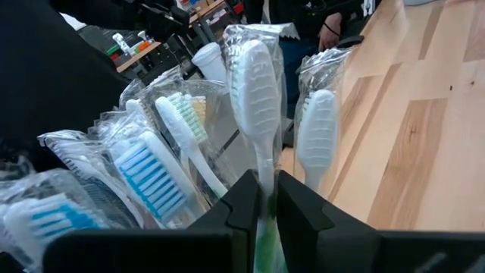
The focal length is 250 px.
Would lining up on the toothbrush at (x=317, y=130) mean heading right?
yes
